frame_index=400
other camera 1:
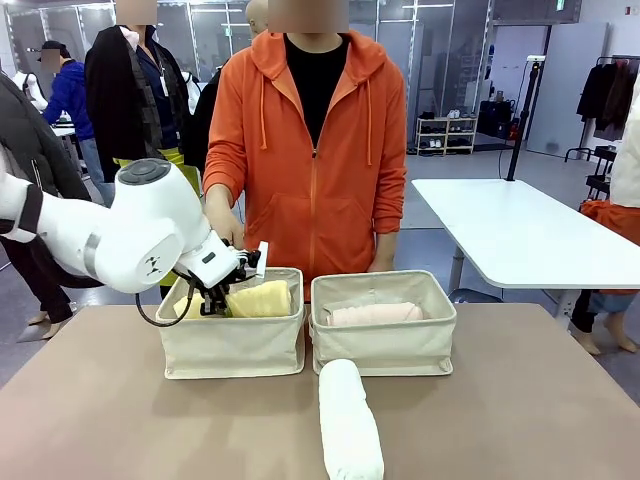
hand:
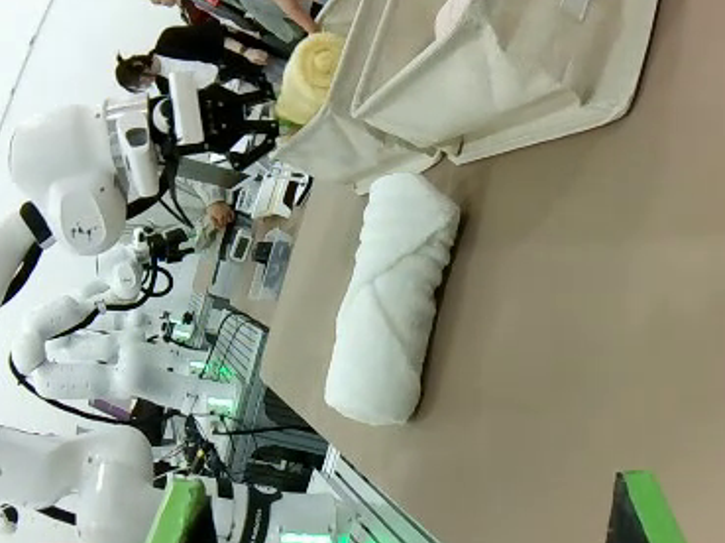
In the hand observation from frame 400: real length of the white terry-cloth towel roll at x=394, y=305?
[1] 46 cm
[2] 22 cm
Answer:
[2] 22 cm
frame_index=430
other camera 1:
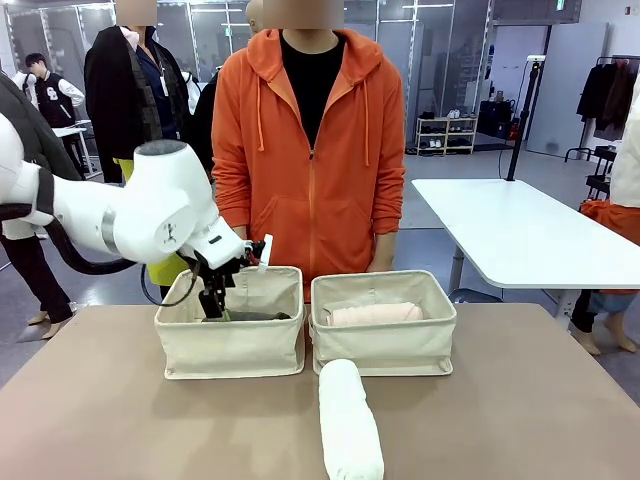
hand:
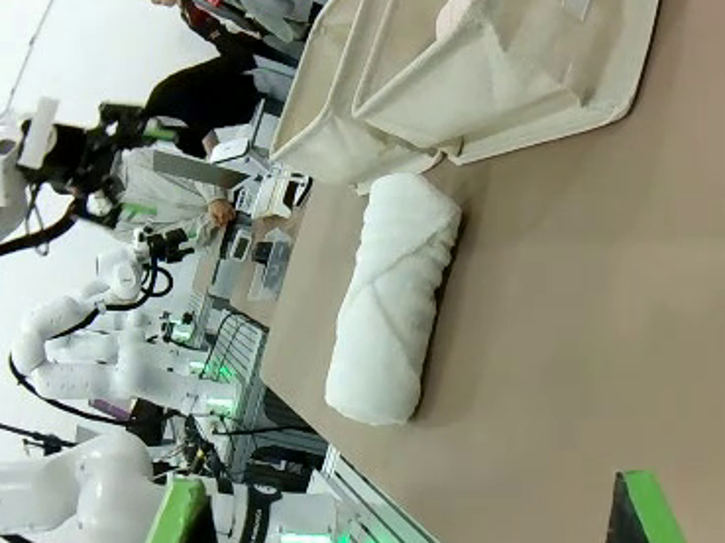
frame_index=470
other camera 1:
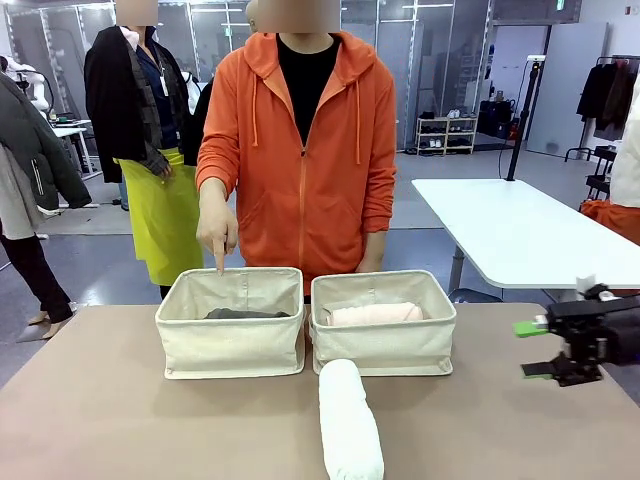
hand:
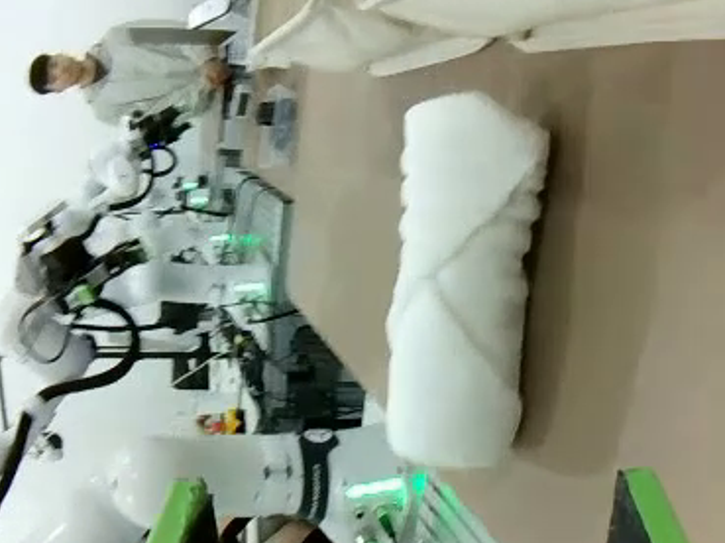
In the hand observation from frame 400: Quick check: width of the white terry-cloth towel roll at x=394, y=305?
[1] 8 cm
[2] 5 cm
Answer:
[1] 8 cm
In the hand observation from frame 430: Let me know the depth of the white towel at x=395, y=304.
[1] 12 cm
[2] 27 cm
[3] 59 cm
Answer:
[3] 59 cm
